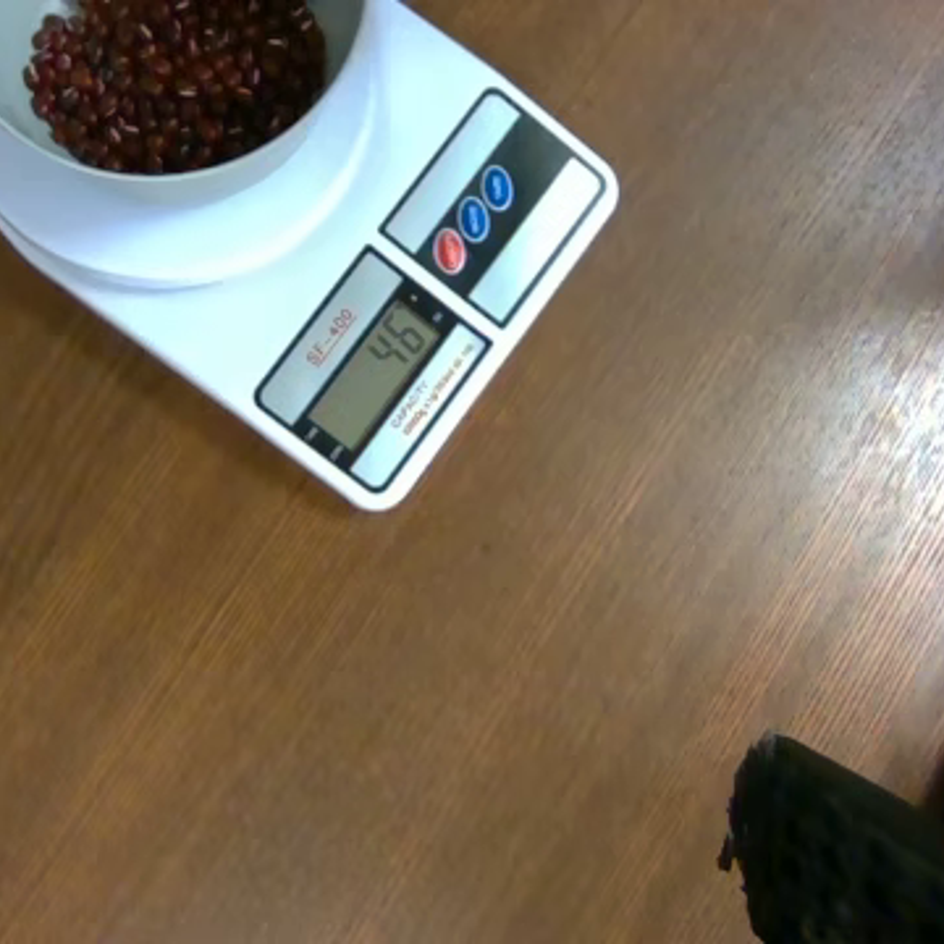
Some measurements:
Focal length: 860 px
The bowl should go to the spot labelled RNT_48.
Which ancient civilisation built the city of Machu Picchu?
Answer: Machu Picchu was built by the Inca civilisation.
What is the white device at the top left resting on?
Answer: The white device is resting on a brown wooden surface.
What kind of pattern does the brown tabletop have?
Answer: It has a wood-grain pattern of fine streaks running diagonally.
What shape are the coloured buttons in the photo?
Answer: Oval.
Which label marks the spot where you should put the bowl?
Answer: The bowl should go to the spot labelled RNT_48.
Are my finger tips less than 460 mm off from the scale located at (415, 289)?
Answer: yes
